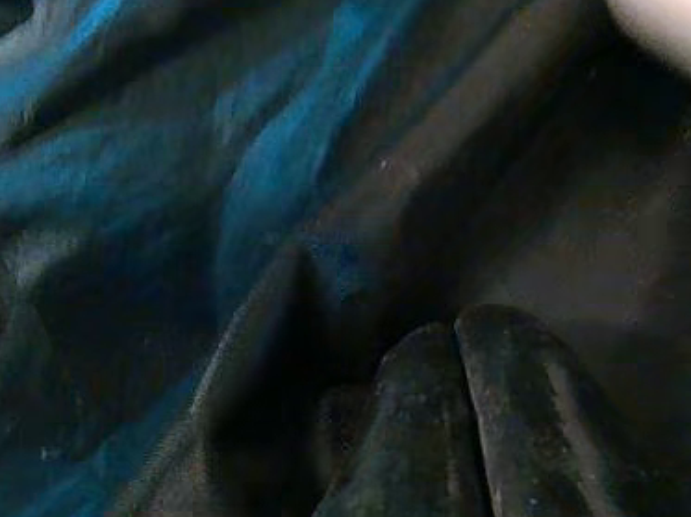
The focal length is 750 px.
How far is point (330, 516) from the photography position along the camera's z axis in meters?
0.06

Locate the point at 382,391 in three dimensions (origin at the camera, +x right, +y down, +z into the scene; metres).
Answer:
(0.004, 0.013, 0.074)

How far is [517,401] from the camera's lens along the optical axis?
68 millimetres

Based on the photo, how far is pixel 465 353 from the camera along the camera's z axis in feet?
0.25

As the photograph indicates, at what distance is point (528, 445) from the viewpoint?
0.06m

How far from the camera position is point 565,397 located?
67mm

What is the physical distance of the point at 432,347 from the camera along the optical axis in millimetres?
80

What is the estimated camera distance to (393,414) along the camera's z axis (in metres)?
0.07

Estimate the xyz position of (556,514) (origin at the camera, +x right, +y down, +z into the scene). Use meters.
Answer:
(0.016, 0.020, 0.057)

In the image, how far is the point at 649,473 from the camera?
0.202 feet

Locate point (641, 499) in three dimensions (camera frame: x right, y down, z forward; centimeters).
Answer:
(2.4, 1.9, 5.8)

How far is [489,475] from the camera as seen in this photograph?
0.207 feet
